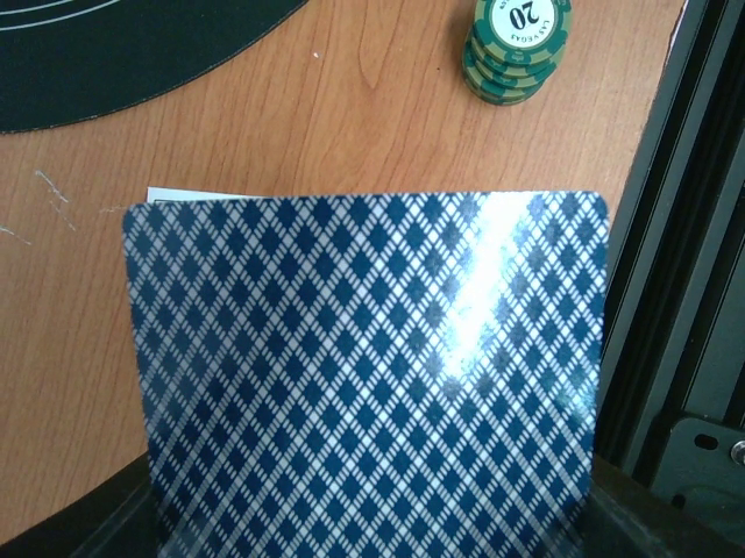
Q: Using a camera frame where z increases straight out from the lens, is the z value of the blue diamond-backed card near 368,366 larger than that of the green chip near 518,31?
A: no
Q: To hold on to the green chip near 518,31 with a single half-width crop, which side should I cut away, right or left?
A: left
Q: Would a rightward swipe starting at the blue diamond-backed card near 368,366, as seen by the camera, head toward the green chip near 518,31?
A: yes
Q: Using a camera frame where z increases straight out from the lens, is the z value of the green chip near 518,31 smaller than that of the blue diamond-backed card near 368,366?
A: no
